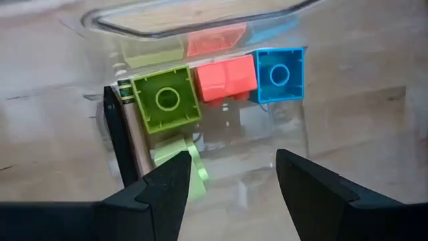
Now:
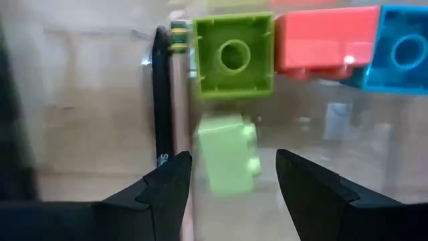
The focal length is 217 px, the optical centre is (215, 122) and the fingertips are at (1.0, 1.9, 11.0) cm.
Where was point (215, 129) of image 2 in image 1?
[166, 155]
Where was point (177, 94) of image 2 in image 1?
[134, 132]
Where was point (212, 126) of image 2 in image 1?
[164, 153]
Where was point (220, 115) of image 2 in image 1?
[168, 143]
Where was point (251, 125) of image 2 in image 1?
[193, 146]
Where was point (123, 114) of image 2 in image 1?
[84, 159]
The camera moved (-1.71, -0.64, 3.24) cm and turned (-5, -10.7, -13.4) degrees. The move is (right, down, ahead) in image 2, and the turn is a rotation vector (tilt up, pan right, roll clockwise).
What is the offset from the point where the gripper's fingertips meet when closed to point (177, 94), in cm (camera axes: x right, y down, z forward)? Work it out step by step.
Same point in image 1: (134, 132)
Lens distortion: too large to triangulate
Estimated depth ≈ 11.8 cm
Right of the camera = (x - centre x) × depth / focal length = (177 - 215) × 11.8 / 217 = -2.1 cm
Down from the camera = (y - centre y) × depth / focal length = (94 - 122) × 11.8 / 217 = -1.5 cm
Offset = (right, down, depth) - fingertips = (-2.1, -1.5, 11.8) - (1.0, 1.9, 11.0) = (-3.1, -3.4, 0.8) cm
Would the fingertips close on that exact spot? no
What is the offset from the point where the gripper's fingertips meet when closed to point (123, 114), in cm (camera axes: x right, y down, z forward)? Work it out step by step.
Same point in image 1: (84, 159)
Lens distortion: small
Without the rotation = (84, 159) rotated by (5, 10.7, 13.4) degrees = (132, 114)
Disparity in x = 132 - 123 = 9 px, too small to triangulate
Estimated depth ≈ 12.3 cm
Right of the camera = (x - centre x) × depth / focal length = (123 - 215) × 12.3 / 217 = -5.2 cm
Down from the camera = (y - centre y) × depth / focal length = (114 - 122) × 12.3 / 217 = -0.5 cm
Offset = (right, down, depth) - fingertips = (-5.2, -0.5, 12.3) - (1.0, 1.9, 11.0) = (-6.2, -2.4, 1.3) cm
Would the fingertips close on that exact spot? no
